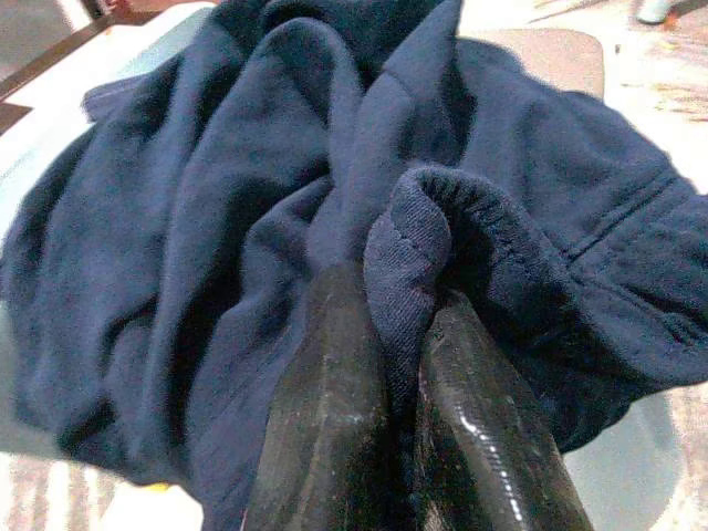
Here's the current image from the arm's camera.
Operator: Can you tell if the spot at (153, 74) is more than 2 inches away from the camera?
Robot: Yes
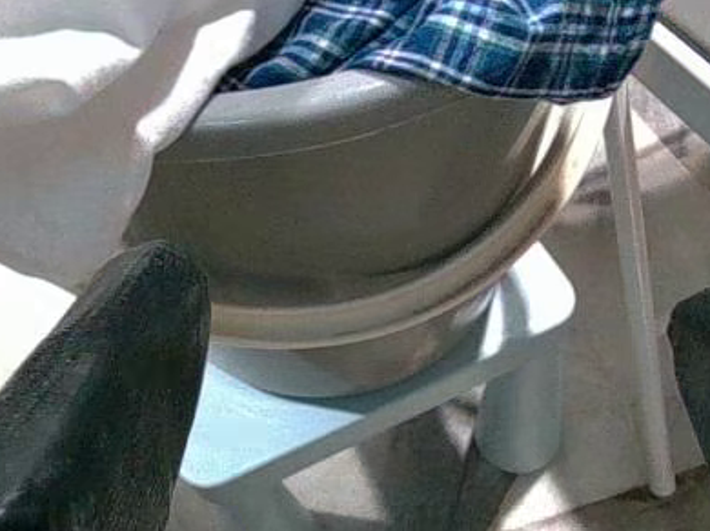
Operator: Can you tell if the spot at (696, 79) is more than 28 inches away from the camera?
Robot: No
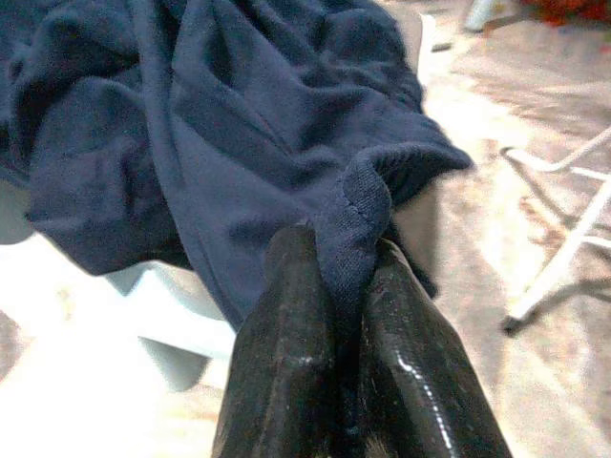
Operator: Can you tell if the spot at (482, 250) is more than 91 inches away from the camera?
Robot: No
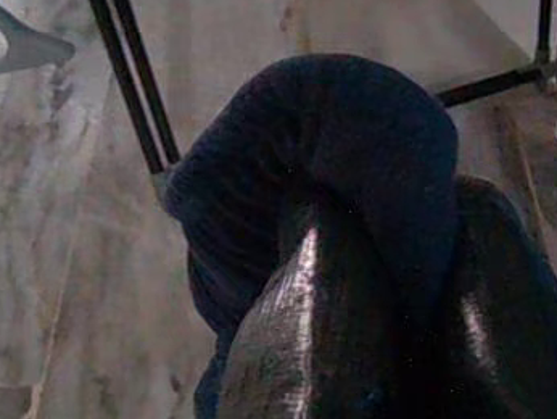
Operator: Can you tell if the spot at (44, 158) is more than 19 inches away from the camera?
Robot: Yes
